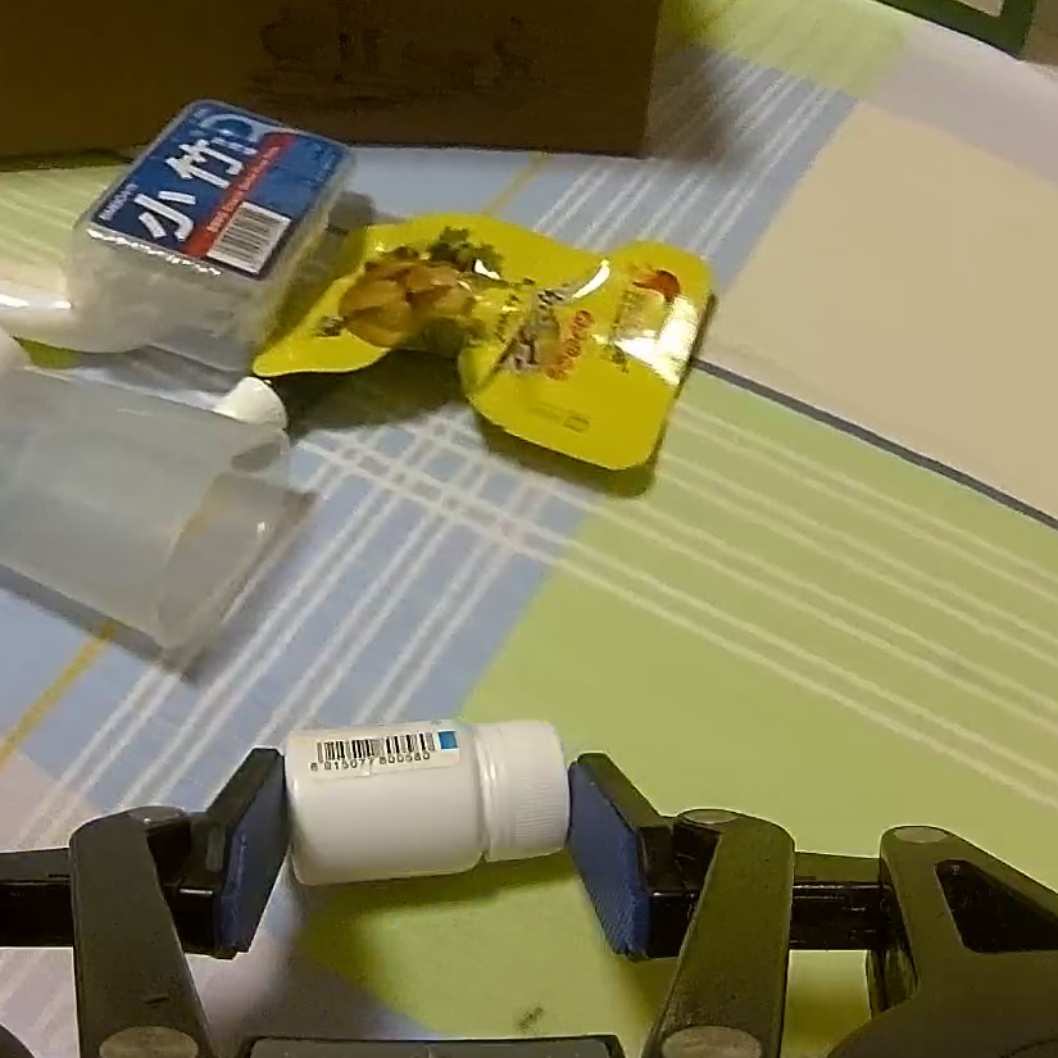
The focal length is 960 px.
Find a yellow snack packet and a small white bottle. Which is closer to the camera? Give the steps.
Yellow snack packet: at (570, 343), depth ≈ 23.7 cm
Small white bottle: at (399, 800), depth ≈ 13.3 cm
Depths: 13.3 < 23.7
Answer: small white bottle
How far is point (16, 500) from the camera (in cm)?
19.1
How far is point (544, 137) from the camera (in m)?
0.284
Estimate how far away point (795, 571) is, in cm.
20.1
